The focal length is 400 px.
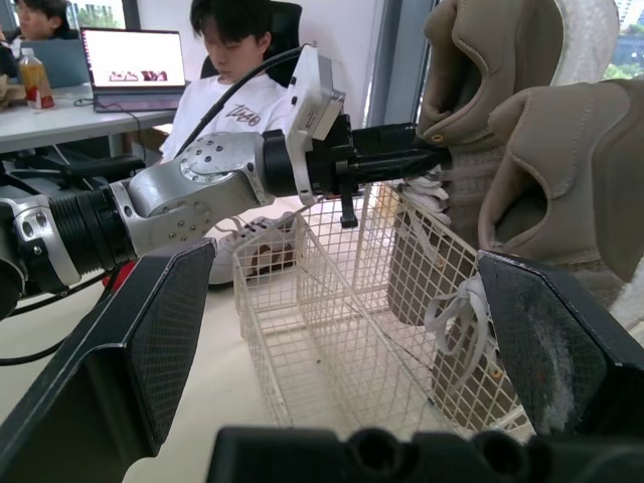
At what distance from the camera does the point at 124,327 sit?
61 mm

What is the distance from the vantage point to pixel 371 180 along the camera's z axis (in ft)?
0.963

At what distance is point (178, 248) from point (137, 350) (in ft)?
0.101

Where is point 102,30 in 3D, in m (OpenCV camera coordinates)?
(-0.601, -0.575, 1.051)

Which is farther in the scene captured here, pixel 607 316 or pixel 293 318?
pixel 293 318

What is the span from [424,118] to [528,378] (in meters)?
0.221

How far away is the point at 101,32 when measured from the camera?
3.452ft

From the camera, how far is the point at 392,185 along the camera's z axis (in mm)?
317

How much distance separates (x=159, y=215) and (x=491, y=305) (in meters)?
0.228

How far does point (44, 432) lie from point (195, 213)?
0.233 meters

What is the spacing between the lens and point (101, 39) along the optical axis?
1057mm

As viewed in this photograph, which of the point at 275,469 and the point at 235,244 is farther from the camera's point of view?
the point at 235,244

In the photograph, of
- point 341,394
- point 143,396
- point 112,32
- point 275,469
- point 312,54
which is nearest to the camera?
point 275,469

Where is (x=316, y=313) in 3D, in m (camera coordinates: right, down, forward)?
(-0.007, 0.079, 0.431)

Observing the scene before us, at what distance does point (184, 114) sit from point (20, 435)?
42.96 inches

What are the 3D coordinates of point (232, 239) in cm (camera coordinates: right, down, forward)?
(-10.9, -0.2, 47.4)

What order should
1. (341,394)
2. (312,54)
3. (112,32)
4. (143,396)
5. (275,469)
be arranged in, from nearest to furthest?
(275,469), (143,396), (312,54), (341,394), (112,32)

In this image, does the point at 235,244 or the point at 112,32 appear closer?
the point at 235,244

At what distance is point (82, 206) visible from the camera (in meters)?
0.253

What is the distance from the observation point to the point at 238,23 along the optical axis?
2.944ft

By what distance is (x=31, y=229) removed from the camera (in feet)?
0.775

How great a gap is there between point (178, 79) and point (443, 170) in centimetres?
113.9

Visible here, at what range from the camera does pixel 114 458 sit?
6.3cm
